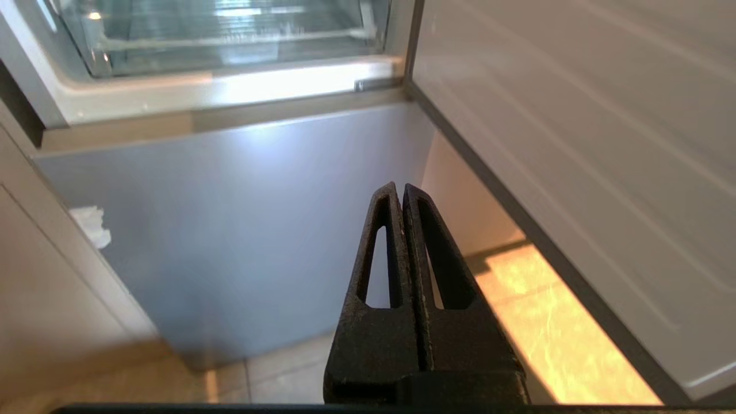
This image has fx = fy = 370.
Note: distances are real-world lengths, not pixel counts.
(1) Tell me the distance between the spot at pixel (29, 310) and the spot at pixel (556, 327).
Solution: 1413 mm
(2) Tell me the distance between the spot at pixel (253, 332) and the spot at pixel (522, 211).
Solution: 797 mm
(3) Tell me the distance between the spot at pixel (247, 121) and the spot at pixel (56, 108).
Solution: 250 mm
